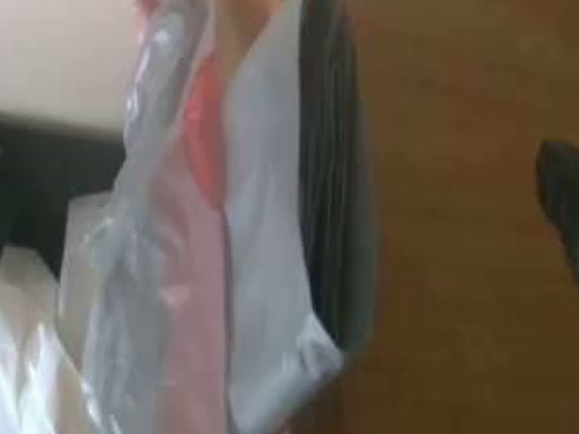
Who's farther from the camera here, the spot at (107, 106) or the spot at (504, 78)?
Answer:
The spot at (107, 106).
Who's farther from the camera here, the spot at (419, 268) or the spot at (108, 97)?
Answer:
The spot at (108, 97).
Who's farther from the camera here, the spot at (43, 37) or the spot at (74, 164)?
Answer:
The spot at (74, 164).
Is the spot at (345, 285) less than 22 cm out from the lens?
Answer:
Yep.
